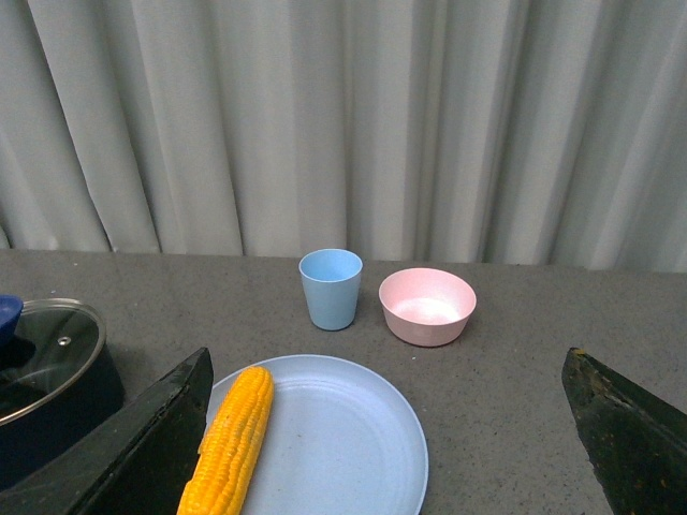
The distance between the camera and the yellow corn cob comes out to 336 mm.
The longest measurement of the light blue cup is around 104 mm.
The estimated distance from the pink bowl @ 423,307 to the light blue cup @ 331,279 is 129 mm.
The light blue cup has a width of 66 mm.
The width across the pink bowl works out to 112 mm.
